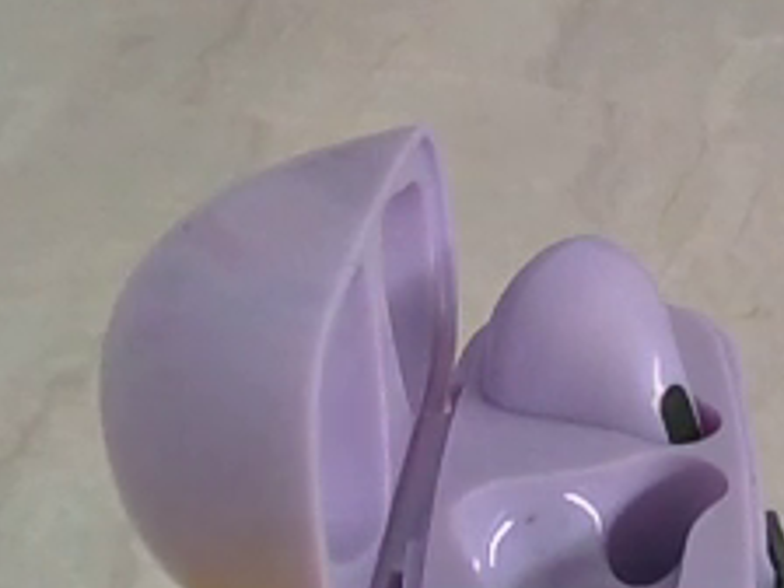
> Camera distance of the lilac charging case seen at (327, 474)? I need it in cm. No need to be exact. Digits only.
7
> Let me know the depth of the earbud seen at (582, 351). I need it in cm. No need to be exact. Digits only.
9
